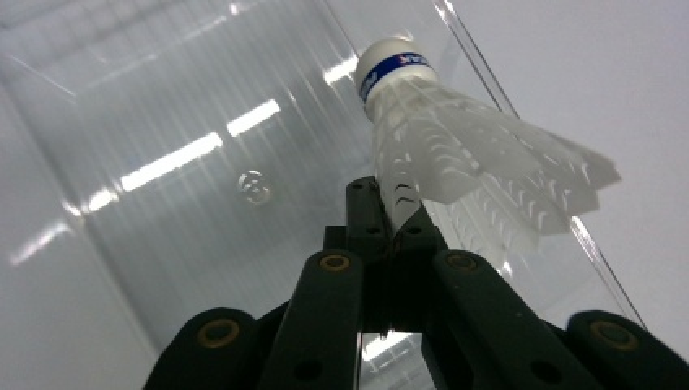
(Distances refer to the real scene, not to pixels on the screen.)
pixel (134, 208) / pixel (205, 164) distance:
3.7 cm
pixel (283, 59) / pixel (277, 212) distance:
7.4 cm
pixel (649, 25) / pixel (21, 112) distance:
31.9 cm
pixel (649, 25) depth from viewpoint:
19.3 cm
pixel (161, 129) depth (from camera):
16.3 cm
